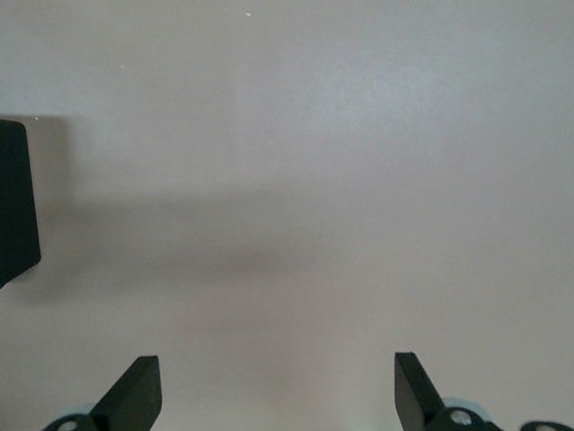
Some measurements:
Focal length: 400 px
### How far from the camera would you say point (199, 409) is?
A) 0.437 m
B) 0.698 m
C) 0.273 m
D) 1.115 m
B

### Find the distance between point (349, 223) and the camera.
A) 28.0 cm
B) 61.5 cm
B

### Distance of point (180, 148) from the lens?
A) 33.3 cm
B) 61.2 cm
B

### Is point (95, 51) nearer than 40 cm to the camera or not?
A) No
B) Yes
A

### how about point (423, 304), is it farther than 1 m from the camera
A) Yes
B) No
B

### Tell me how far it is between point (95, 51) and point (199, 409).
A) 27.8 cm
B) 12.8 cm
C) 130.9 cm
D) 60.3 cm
D

